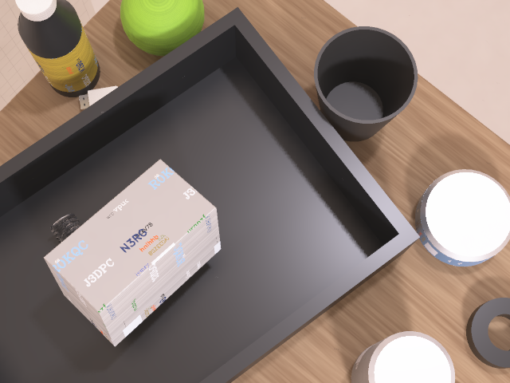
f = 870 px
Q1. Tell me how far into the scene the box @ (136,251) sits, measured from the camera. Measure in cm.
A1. About 66.8 cm from the camera.

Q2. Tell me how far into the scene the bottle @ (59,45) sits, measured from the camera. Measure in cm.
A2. About 72.4 cm from the camera.

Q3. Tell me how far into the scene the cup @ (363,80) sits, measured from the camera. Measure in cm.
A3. About 83.0 cm from the camera.

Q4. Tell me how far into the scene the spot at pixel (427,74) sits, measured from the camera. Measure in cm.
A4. About 184.2 cm from the camera.

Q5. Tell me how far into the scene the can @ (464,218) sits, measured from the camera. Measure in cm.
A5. About 77.1 cm from the camera.

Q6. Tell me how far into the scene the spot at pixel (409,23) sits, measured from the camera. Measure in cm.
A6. About 187.0 cm from the camera.

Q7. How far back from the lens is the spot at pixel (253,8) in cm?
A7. Somewhere near 85.7 cm.

